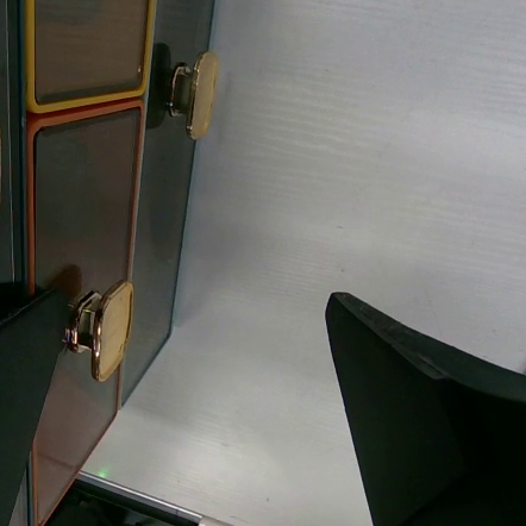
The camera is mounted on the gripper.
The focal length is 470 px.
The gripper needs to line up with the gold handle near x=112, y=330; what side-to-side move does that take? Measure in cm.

3.2 centimeters left, roughly.

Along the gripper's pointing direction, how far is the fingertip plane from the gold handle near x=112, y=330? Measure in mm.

Close to 6 millimeters.

